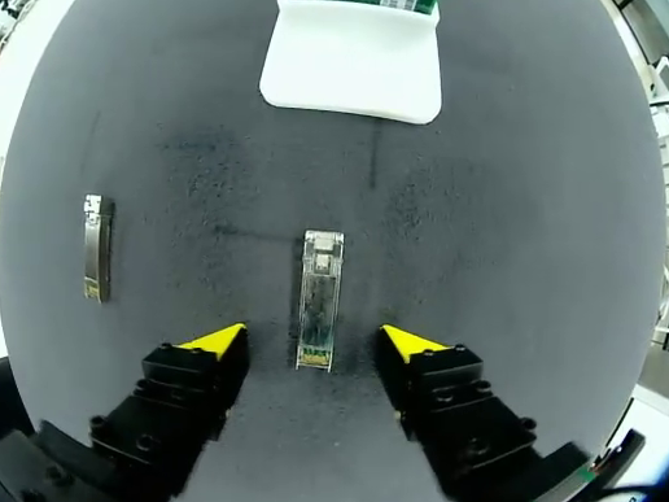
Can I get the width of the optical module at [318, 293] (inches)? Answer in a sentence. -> A grasp on the optical module at [318, 293] requires a jaw opening of about 0.6 in.
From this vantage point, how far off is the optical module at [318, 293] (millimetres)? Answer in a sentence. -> The distance between the lens and the optical module at [318, 293] is 104 mm.
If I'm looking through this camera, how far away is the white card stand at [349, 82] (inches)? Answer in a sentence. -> In this image, the depth of the white card stand at [349, 82] is roughly 4.2 in.
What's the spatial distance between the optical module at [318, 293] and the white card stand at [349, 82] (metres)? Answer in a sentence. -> The Euclidean distance from the optical module at [318, 293] to the white card stand at [349, 82] measures 0.089 m.
